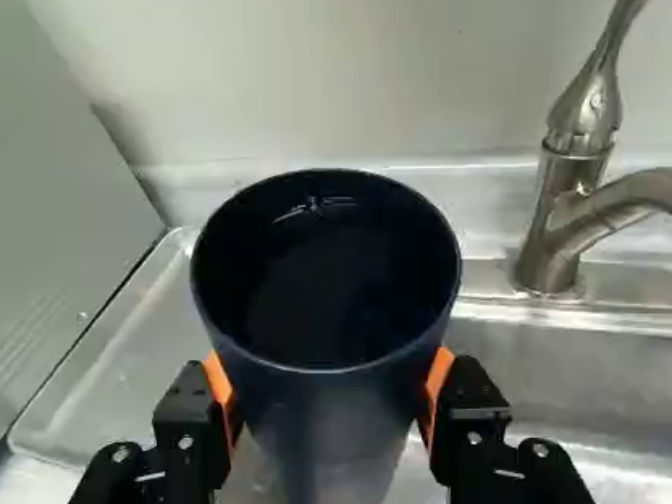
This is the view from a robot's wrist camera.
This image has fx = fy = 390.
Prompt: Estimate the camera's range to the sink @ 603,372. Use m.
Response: 0.385

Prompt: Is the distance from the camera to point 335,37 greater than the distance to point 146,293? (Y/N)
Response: N.

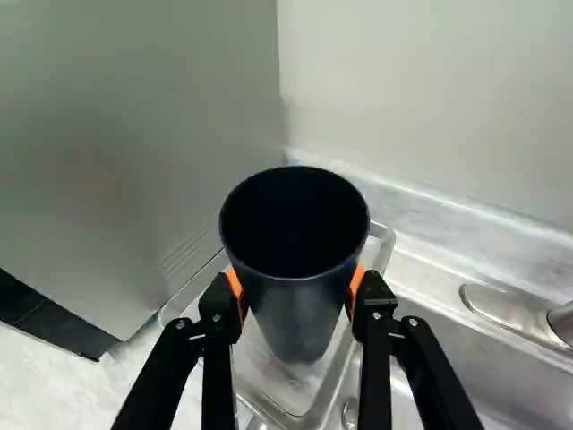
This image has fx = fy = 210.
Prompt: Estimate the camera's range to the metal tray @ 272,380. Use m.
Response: 0.245

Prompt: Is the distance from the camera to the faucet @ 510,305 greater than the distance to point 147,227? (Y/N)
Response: Y.

